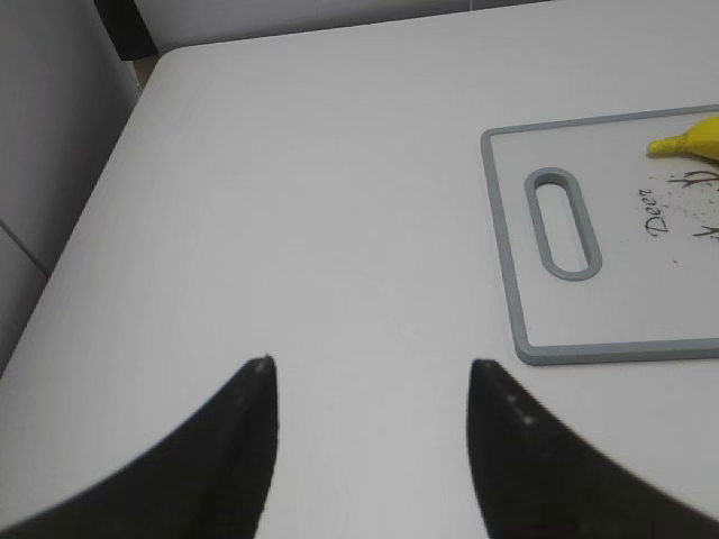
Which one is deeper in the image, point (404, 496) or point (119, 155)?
point (119, 155)
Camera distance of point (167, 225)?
about 0.487 metres
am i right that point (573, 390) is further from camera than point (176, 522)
yes
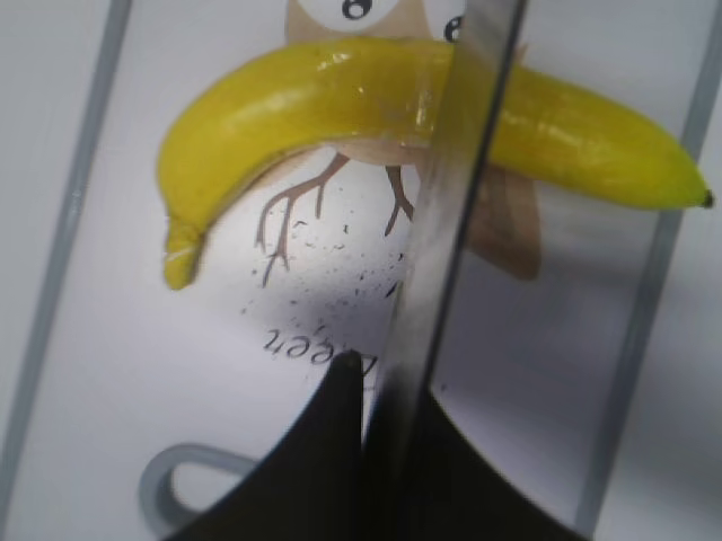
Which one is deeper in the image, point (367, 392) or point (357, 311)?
point (357, 311)
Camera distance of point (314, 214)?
about 0.206 metres
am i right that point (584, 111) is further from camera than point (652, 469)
no
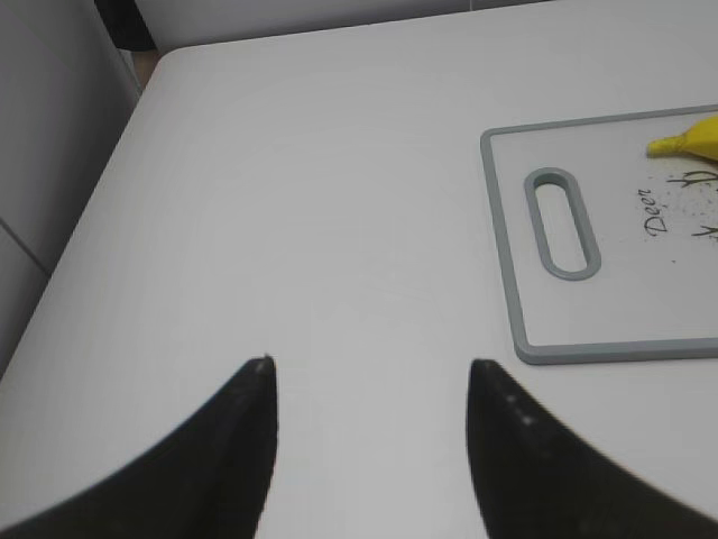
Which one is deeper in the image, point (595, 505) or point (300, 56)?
point (300, 56)
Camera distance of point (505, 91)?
about 0.531 metres
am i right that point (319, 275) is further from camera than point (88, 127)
no
